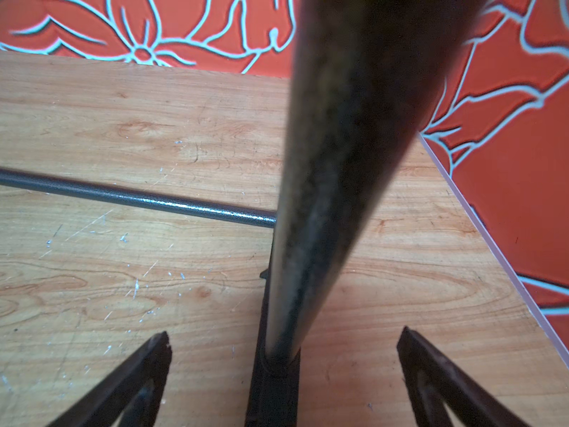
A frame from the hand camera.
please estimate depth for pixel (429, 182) 28.4 cm
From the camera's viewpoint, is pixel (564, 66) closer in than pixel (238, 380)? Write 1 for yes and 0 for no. 0
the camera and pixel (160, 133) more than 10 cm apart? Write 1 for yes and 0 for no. 1
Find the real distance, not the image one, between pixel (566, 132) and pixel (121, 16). 56.3 cm
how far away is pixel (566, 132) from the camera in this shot 22.2 cm
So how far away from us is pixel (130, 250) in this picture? 18.8 cm
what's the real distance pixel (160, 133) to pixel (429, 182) 32.1 cm
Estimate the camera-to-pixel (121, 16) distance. 35.1 cm
